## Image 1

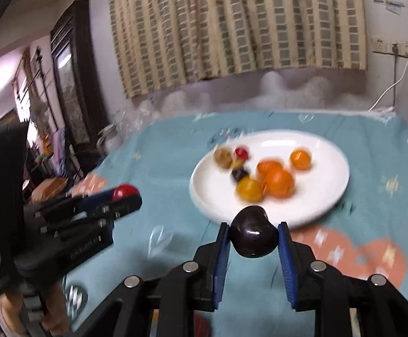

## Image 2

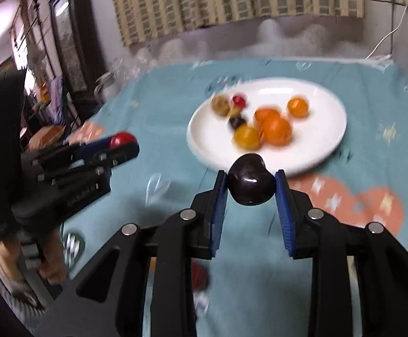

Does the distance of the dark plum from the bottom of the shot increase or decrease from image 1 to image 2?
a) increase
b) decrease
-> a) increase
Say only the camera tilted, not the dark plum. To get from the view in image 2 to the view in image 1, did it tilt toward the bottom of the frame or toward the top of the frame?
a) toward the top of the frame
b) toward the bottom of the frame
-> a) toward the top of the frame
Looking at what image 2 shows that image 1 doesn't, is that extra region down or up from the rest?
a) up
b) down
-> b) down
